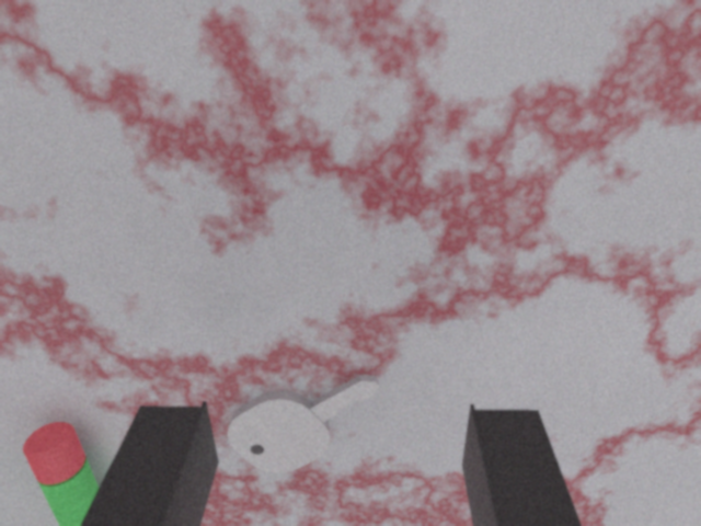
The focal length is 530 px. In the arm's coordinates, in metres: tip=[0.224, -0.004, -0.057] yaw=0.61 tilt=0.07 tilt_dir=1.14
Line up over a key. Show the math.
Key: pixel (291, 425)
Where the gripper would land: (337, 358)
Gap right in the image ≈ -0.012 m
Gap up in the image ≈ -0.019 m
Image right, in the arm's axes = (cos(yaw), sin(yaw)) = (cos(0.61), sin(0.61)) = (0.820, 0.573)
Image up, in the arm's axes = (-sin(yaw), cos(yaw)) = (-0.573, 0.820)
Move = gap right · image right + gap up · image up = -0.012 · (0.820, 0.573) + (-0.019) · (-0.573, 0.820) = (0.001, -0.022) m
Goal = tip + move = (0.224, -0.004) + (0.001, -0.022) = (0.225, -0.026) m
Length of the move = √(0.001² + (-0.022)²) = 0.022 m
Lined up before moving (within 0.02 m)? 0.022 ≥ 0.02, so no
